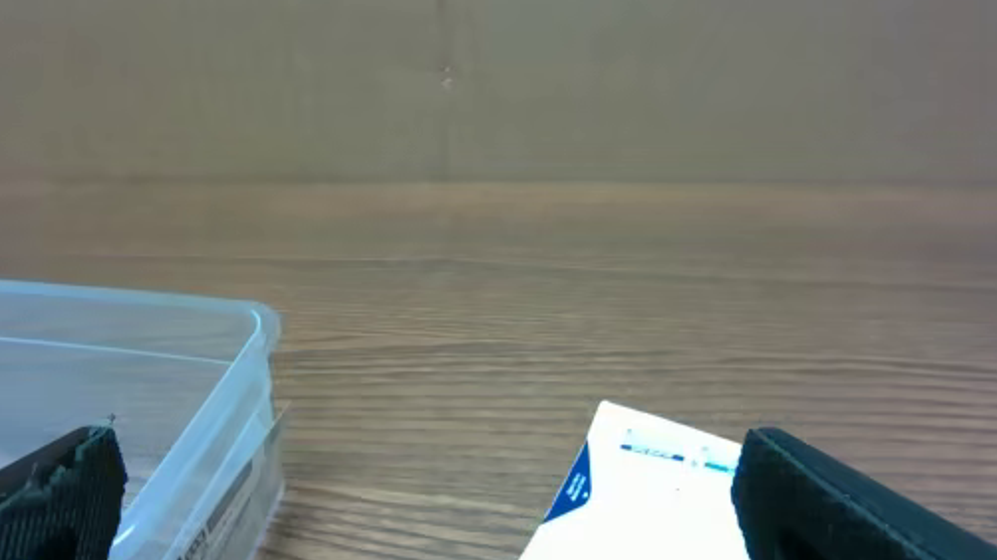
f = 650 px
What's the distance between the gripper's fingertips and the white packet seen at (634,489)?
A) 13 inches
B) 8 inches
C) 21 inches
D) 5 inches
B) 8 inches
